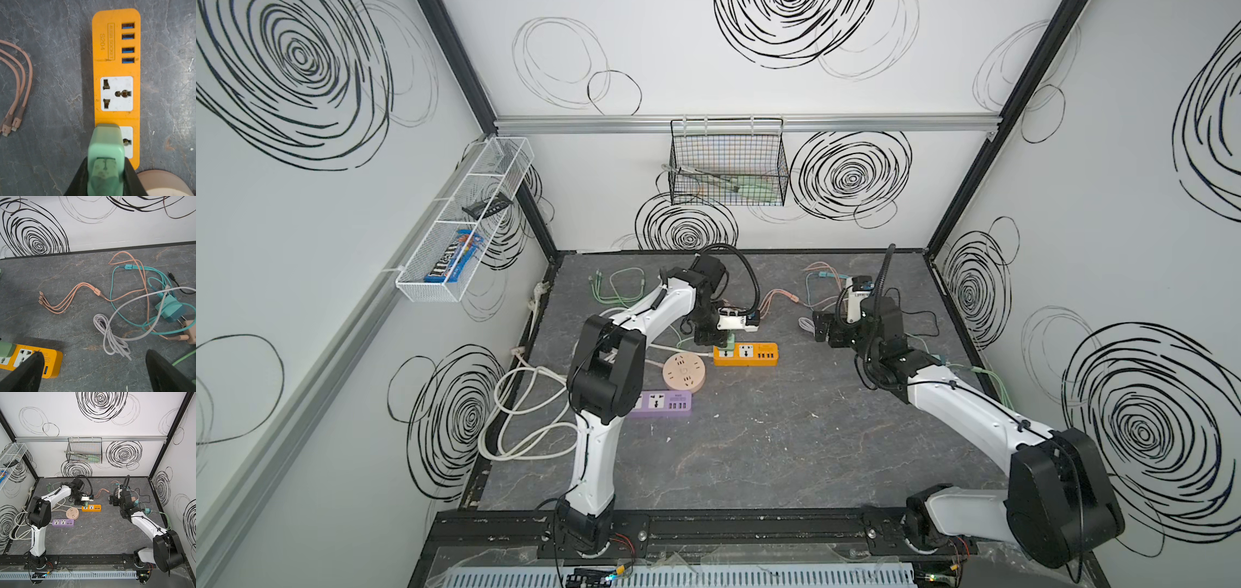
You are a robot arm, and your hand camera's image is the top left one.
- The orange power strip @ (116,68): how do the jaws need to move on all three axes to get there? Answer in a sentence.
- Relative to the jaws and in their own frame, the orange power strip @ (116,68) is 12 millimetres to the right, 64 millimetres up and 53 millimetres forward.
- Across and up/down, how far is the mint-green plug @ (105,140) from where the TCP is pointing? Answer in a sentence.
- Lining up the fingers on the mint-green plug @ (105,140) means moving them 1 millimetre to the right and 28 millimetres up.
